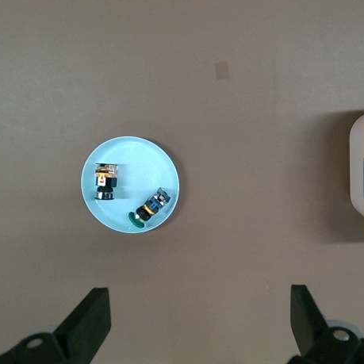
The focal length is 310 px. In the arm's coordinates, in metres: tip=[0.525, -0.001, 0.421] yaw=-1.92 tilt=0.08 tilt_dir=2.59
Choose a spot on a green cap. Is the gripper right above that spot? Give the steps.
Green cap: pixel (151, 206)
Where the gripper would land: (219, 172)
Offset right in the image ≈ -0.125 m
Offset up in the image ≈ -0.054 m
Image right, in the arm's axes = (cos(yaw), sin(yaw)) = (cos(-1.92), sin(-1.92)) = (-0.342, -0.940)
Image up, in the arm's axes = (-sin(yaw), cos(yaw)) = (0.940, -0.342)
Move = offset right * image right + offset up * image up = -0.125 * (-0.342, -0.940) + (-0.054) * (0.940, -0.342) = (-0.008, 0.136) m
Target = tip + move = (0.525, -0.001) + (-0.008, 0.136) = (0.517, 0.135) m
Length of the move = sqrt((-0.008)^2 + 0.136^2) = 0.136 m
Lined up (within 0.02 m)? 0.136 >= 0.02, so no
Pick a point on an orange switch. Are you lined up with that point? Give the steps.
Orange switch: pixel (106, 181)
Where the gripper would land: (219, 172)
Offset right in the image ≈ -0.203 m
Offset up in the image ≈ -0.006 m
Image right, in the arm's axes = (cos(yaw), sin(yaw)) = (cos(-1.92), sin(-1.92)) = (-0.342, -0.940)
Image up, in the arm's axes = (-sin(yaw), cos(yaw)) = (0.940, -0.342)
Move = offset right * image right + offset up * image up = -0.203 * (-0.342, -0.940) + (-0.006) * (0.940, -0.342) = (0.064, 0.193) m
Target = tip + move = (0.525, -0.001) + (0.064, 0.193) = (0.589, 0.192) m
Length of the move = sqrt(0.064^2 + 0.193^2) = 0.203 m
Lined up (within 0.02 m)? 0.203 >= 0.02, so no
